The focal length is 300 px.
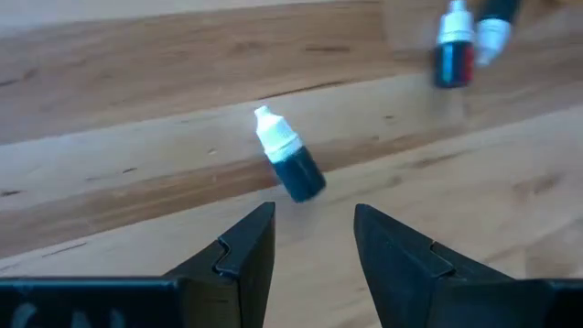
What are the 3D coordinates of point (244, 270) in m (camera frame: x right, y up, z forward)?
(-0.010, -0.022, 0.061)

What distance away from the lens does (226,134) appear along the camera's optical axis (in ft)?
0.480

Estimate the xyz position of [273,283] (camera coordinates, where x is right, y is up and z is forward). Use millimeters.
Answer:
(-10, -64, 159)

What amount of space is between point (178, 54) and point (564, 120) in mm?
273

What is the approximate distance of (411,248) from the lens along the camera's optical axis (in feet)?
0.231

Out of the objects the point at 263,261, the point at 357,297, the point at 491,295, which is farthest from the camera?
the point at 357,297

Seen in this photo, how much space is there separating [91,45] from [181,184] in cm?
7.1

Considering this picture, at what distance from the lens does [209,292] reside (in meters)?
0.041

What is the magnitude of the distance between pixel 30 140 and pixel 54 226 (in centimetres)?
3.7

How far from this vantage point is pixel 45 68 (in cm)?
12.2

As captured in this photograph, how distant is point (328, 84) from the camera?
161mm

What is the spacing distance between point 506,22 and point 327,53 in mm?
114

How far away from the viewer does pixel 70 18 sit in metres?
0.123

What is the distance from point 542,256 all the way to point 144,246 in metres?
0.279

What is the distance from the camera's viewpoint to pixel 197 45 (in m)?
0.139

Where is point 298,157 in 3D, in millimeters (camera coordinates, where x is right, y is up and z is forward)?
(4, 3, 141)

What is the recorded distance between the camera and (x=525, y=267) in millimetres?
220

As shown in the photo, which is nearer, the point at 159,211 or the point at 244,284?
the point at 244,284

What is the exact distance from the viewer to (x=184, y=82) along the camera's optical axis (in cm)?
13.9

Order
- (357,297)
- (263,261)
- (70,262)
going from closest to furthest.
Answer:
(263,261), (70,262), (357,297)

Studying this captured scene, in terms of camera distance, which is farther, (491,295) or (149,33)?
(149,33)

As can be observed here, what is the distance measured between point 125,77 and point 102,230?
0.226ft

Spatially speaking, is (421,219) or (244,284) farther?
(421,219)
